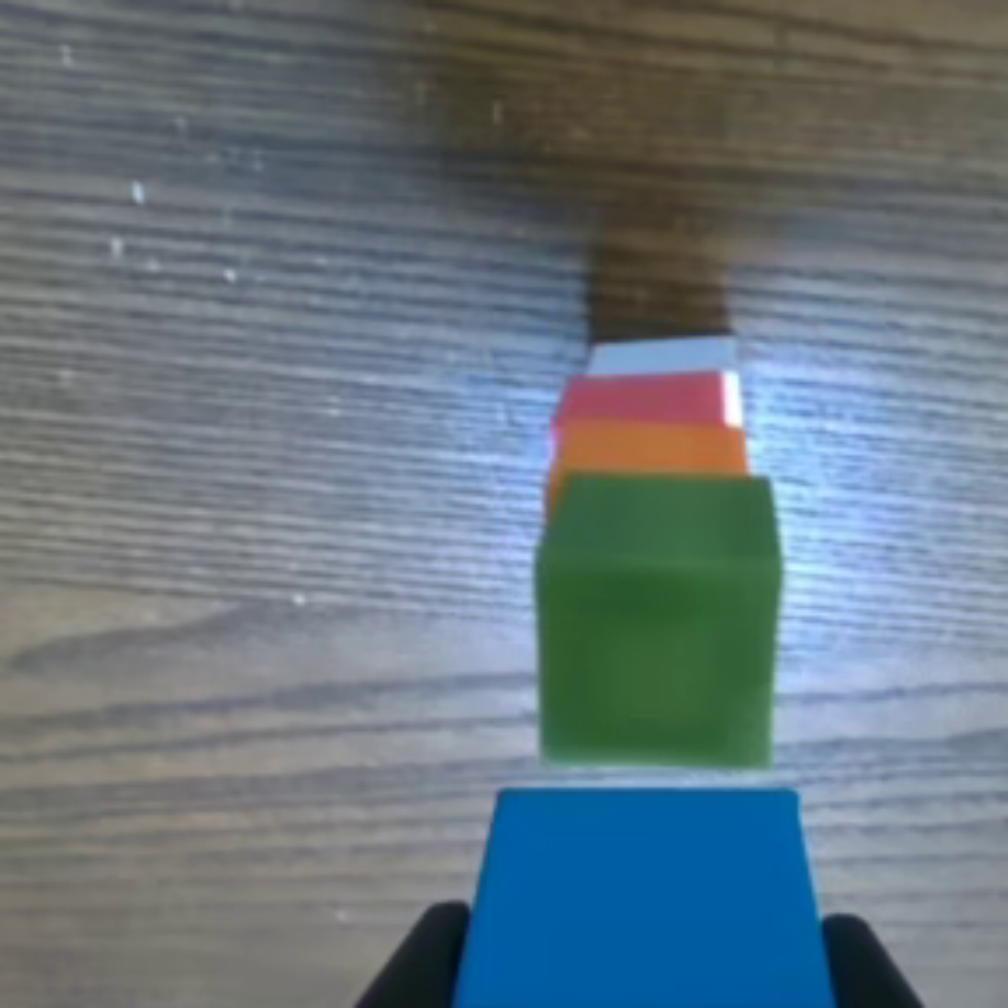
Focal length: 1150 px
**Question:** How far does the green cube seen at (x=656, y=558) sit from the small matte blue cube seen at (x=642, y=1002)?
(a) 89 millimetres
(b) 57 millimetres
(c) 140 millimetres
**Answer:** b

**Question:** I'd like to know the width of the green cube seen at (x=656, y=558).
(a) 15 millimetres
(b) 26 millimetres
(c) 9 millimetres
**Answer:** b

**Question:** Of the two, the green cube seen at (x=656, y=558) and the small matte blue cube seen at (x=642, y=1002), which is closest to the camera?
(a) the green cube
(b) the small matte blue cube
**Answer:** b

